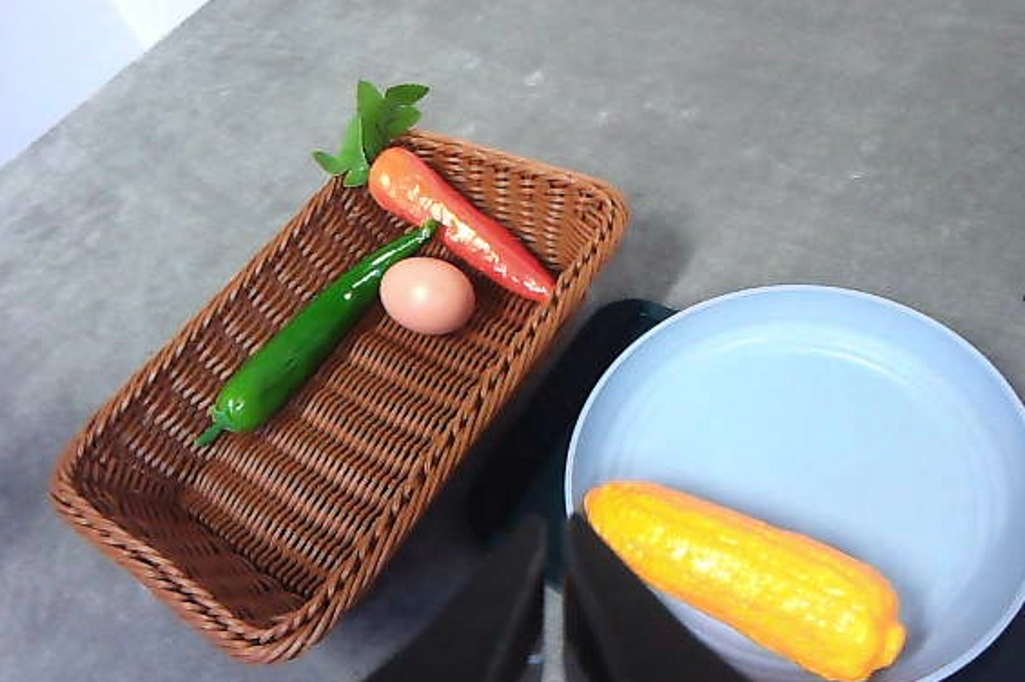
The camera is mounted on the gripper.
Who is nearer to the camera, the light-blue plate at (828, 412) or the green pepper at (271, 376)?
light-blue plate
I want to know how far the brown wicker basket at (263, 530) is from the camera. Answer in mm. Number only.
431
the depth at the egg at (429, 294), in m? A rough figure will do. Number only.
0.46
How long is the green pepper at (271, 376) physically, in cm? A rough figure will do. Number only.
18
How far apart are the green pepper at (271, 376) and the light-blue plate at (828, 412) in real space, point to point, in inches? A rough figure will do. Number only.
12
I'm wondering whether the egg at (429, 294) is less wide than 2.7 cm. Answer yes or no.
No.
